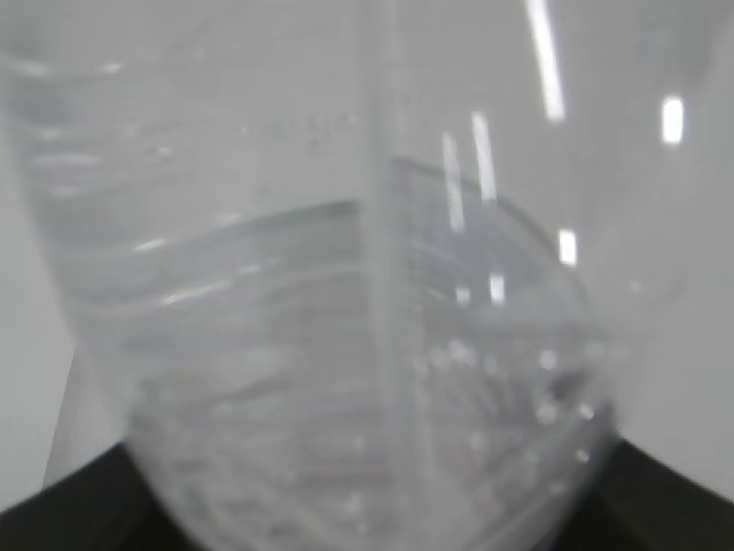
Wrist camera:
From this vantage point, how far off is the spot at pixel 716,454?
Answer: Along the camera's viewing axis, the spot at pixel 716,454 is 33.2 centimeters out.
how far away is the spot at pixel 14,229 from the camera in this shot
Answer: The spot at pixel 14,229 is at a depth of 40.4 centimeters.
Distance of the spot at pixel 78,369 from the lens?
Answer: In this image, the depth of the spot at pixel 78,369 is roughly 47.1 centimeters.
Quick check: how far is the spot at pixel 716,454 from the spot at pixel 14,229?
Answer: As the crow flies, the spot at pixel 716,454 to the spot at pixel 14,229 is 48.1 centimeters.
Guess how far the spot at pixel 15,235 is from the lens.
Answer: Relative to the camera, the spot at pixel 15,235 sits at a depth of 40.5 centimeters.
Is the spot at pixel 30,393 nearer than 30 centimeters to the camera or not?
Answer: No.
